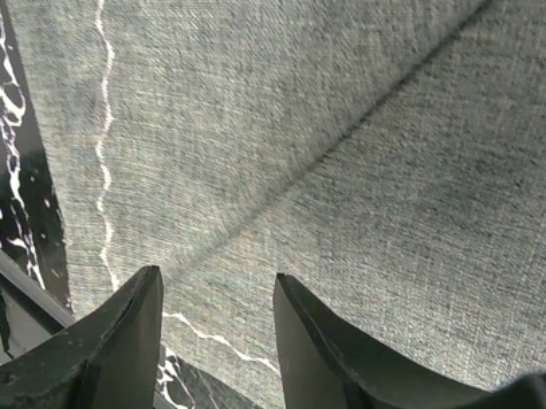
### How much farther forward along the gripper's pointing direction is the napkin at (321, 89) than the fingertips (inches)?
1.4 in.

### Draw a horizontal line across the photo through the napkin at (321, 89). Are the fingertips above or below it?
Below.

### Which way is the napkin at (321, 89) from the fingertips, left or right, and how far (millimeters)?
Right: 30 mm.

